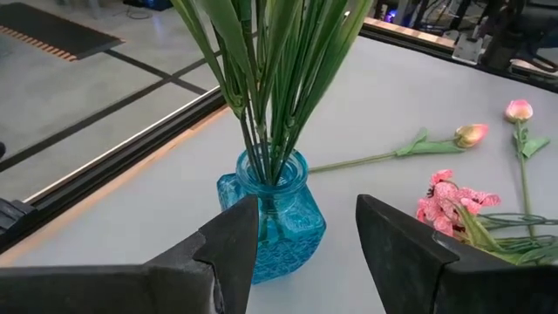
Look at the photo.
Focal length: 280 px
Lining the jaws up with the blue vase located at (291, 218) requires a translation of 0cm to the left and 5cm down.
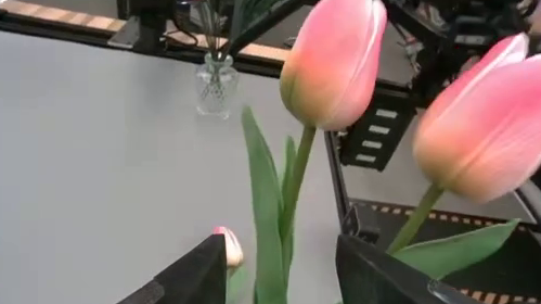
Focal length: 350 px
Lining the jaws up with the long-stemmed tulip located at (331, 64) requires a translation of 1cm to the right and 6cm up.
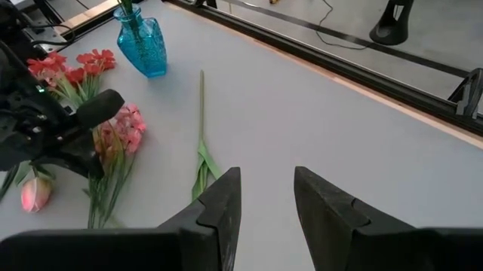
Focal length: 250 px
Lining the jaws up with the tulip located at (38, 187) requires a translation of 31cm to the left and 14cm down.
